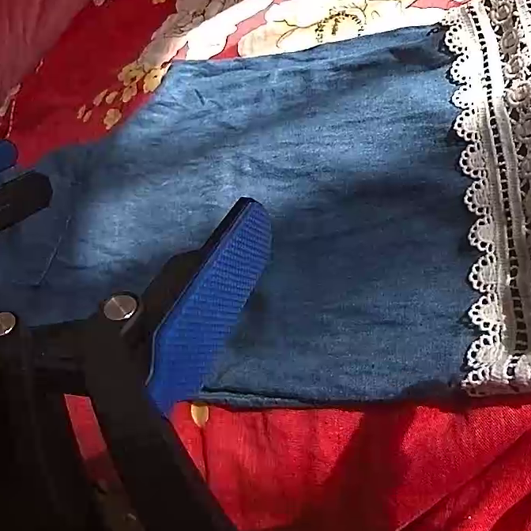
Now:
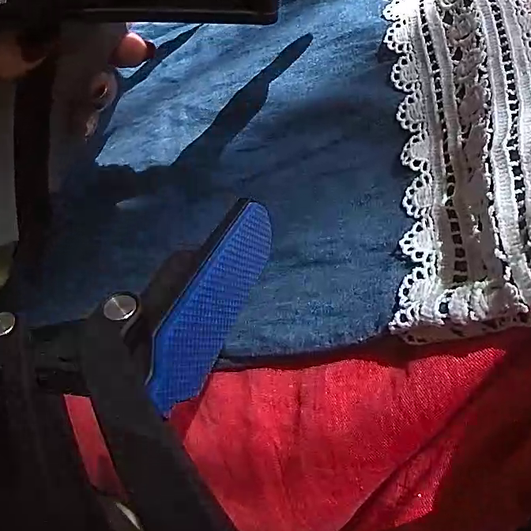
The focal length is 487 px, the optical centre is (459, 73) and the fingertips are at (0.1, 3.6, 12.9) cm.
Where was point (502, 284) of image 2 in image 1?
out of view
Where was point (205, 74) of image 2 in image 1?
[270, 129]
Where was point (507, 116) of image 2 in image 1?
out of view
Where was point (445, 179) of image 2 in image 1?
[509, 262]
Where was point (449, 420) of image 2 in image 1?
[499, 457]
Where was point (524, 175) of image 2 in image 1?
out of view
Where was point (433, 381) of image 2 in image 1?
[490, 426]
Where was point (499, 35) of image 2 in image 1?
out of view
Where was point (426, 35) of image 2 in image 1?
[493, 127]
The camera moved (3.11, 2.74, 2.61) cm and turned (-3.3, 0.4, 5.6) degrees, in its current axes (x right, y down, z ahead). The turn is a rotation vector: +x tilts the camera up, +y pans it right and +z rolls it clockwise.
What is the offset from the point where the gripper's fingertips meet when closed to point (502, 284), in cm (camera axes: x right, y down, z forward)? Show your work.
Same point in image 1: out of view, so can't triangulate
Estimated depth ≈ 12.0 cm
Right of the camera ≈ 1.2 cm
Down from the camera ≈ 5.6 cm
From the fingertips = (right, down, depth) - fingertips = (1.2, 5.6, 12.0) - (0.1, 3.6, 12.9) = (1.1, 2.0, -0.9) cm
Between the fingers? maybe
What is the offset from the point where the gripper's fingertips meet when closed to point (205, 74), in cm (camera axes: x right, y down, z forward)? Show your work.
Same point in image 1: (270, 129)
Lens distortion: too large to triangulate
Estimated depth ≈ 24.8 cm
Right of the camera ≈ -14.3 cm
Down from the camera ≈ 0.1 cm
From the fingertips = (right, down, depth) - fingertips = (-14.3, 0.1, 24.8) - (0.1, 3.6, 12.9) = (-14.4, -3.5, 11.9) cm
Between the fingers? no
